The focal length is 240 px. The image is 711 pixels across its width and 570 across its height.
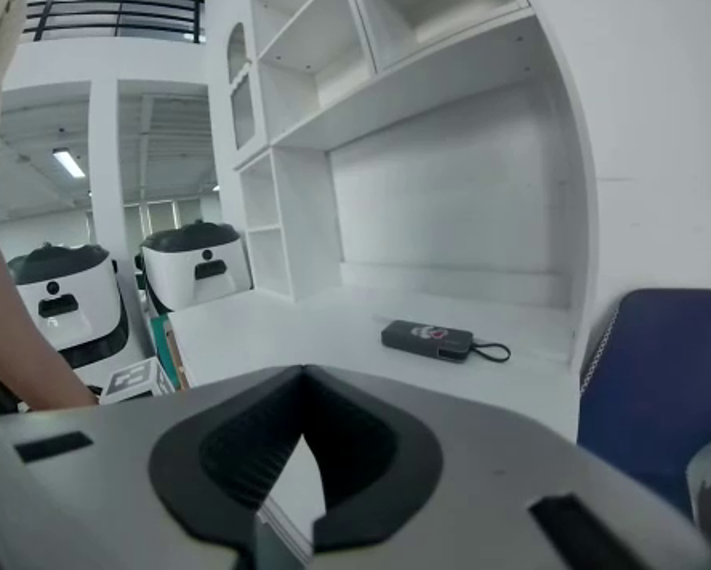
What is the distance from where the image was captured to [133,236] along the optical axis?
3974 mm

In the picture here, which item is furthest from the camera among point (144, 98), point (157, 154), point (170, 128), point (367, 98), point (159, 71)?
point (157, 154)

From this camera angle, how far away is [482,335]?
0.47 meters

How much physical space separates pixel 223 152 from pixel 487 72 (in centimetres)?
173.4

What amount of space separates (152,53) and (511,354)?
108.40 inches

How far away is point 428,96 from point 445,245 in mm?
380

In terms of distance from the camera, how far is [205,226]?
1.05m

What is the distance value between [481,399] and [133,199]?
6345 mm

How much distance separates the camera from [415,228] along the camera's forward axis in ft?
2.29

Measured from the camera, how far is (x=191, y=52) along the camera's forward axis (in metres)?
1.18

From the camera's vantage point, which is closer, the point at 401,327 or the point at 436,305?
the point at 401,327

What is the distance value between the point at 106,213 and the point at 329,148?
5.353 feet

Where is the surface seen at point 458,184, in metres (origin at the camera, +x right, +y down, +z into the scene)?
(0.273, -0.245, 0.580)

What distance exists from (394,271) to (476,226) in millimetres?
283

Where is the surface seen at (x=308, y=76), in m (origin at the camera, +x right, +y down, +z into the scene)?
(-0.144, -0.776, 0.688)

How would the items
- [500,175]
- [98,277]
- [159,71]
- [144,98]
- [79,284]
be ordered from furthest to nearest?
[144,98] > [159,71] > [98,277] > [79,284] > [500,175]

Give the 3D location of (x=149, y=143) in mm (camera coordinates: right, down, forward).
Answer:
(-2857, -1948, 2241)

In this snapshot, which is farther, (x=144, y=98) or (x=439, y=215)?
(x=144, y=98)

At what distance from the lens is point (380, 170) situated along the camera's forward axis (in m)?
0.70

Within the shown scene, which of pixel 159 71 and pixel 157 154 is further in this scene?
pixel 157 154

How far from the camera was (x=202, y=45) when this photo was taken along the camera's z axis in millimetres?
1225

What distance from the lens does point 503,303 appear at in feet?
1.91

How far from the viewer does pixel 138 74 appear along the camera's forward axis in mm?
937
